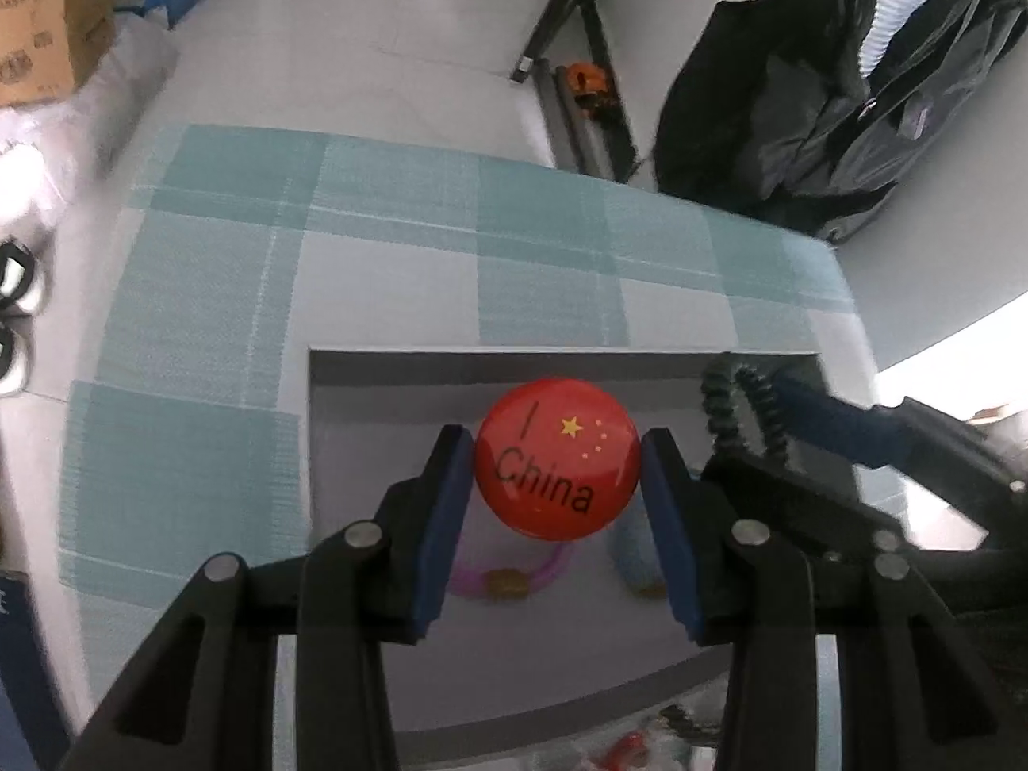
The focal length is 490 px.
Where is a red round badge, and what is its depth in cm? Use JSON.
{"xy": [558, 446], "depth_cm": 11.4}
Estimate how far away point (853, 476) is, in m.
0.153
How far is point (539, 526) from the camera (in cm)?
10.9
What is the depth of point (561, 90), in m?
0.953
